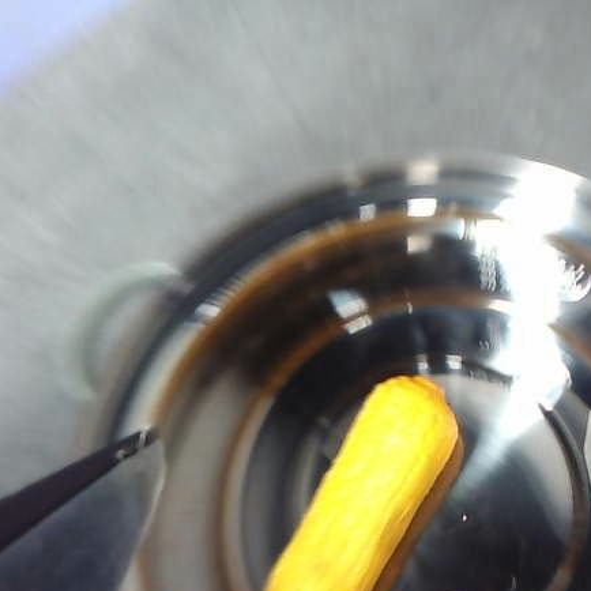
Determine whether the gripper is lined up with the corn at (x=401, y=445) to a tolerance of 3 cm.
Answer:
no
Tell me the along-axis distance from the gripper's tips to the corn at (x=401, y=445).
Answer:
3.9 in
